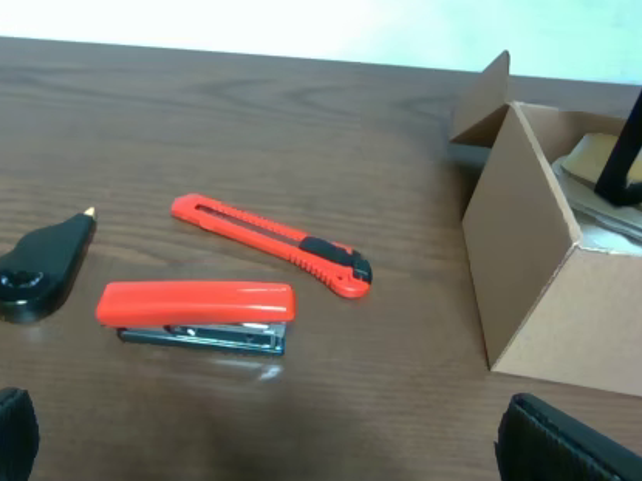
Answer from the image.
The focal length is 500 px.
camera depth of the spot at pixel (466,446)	25.6cm
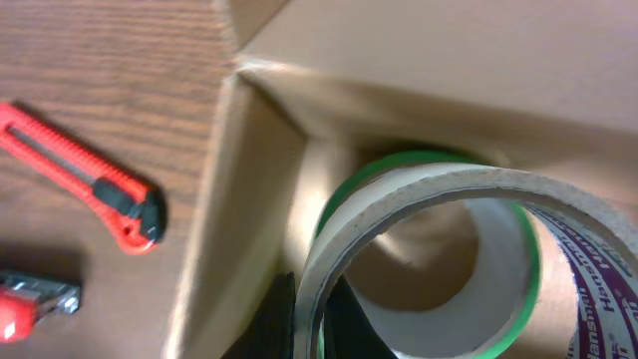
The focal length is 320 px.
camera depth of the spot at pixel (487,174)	7.9cm
